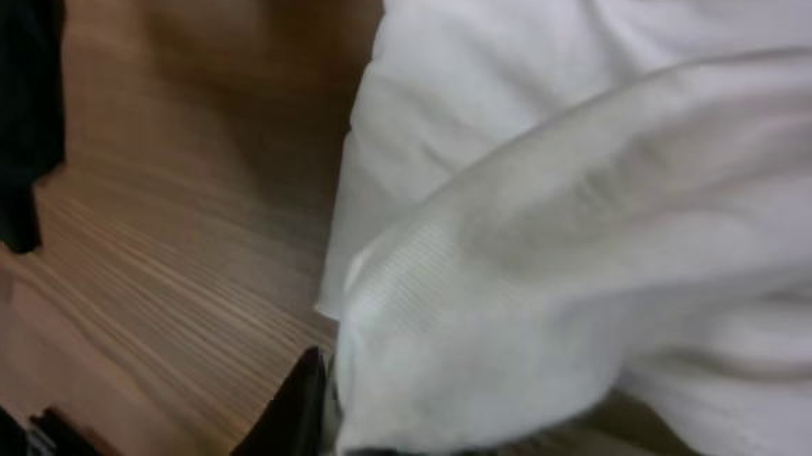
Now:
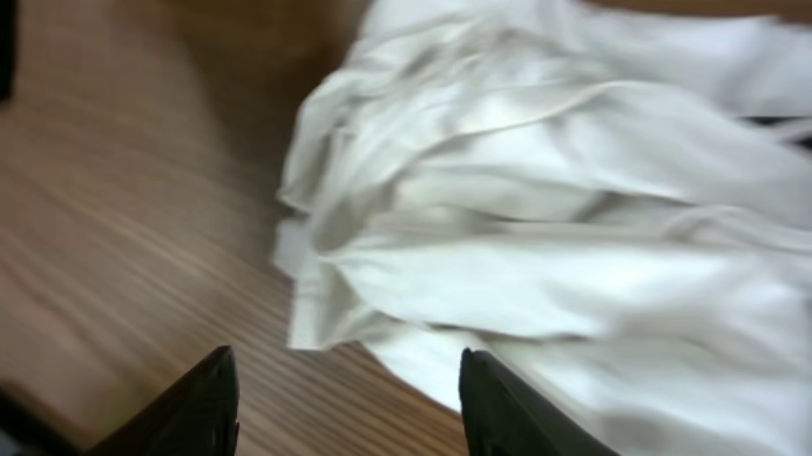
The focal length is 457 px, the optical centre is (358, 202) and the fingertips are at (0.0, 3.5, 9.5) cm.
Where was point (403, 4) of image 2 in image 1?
[412, 17]
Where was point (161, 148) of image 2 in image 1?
[196, 198]
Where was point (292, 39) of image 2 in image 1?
[302, 70]
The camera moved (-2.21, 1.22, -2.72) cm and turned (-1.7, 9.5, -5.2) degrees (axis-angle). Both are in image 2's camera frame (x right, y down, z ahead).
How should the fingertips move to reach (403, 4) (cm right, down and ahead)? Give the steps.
In image 1: (412, 17)
Lens distortion: small
With the camera's turn undone = (412, 17) rotated by (1.7, -9.5, 5.2) degrees = (353, 5)
Disparity in x = 353 - 403 = -50 px
Pixels from centre = 353 - 358 = -5 px
Depth = (focal length * move right - pixels from centre * move ahead) / disparity = (457 * (-2.21) - (-5) * (-2.72)) / (-50) = (-1009.97 - 13.6) / (-50) = -1023.57 / (-50) = 20.5 cm
Right of the camera = (x - centre x) * depth / focal length = (403 - 358) * 20.5 / 457 = 2.0 cm
Down from the camera = (y - centre y) * depth / focal length = (4 - 202) * 20.5 / 457 = -8.9 cm
Offset = (right, down, depth) - fingertips = (2.0, -8.9, 20.5) - (0.0, 3.5, 9.5) = (2.0, -12.4, 11.0) cm
Is that point where the fingertips would close? no
